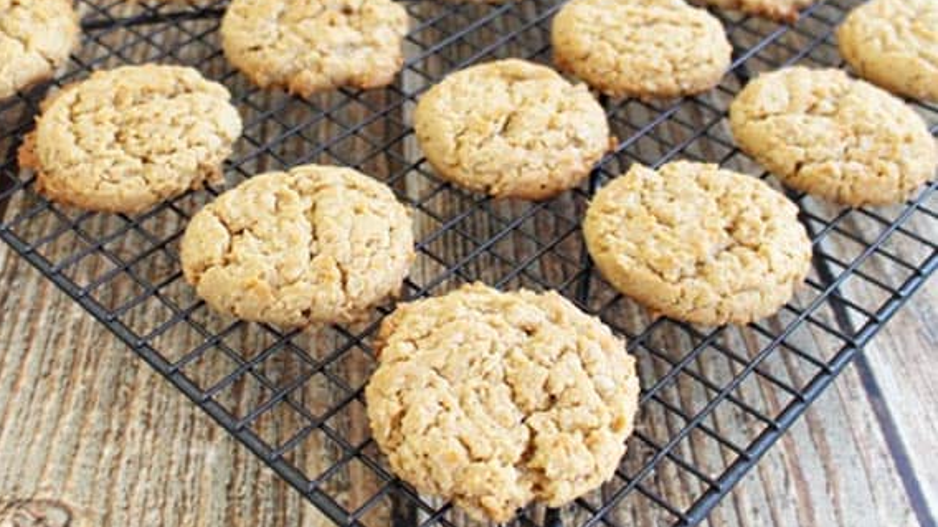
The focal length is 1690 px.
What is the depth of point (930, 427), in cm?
42.7
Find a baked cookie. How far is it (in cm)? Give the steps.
Location: (501, 398)
Opposite edges: (369, 382), (633, 415)
Size in pixels = √((633 - 369)² + (415 - 382)²) = 266 px
True size ≈ 6.0 cm
Distance = focal length · true size / size in pixels = 1690 · 6.0 / 266 = 38.1 cm
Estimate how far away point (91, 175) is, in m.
0.44
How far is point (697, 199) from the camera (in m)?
0.44
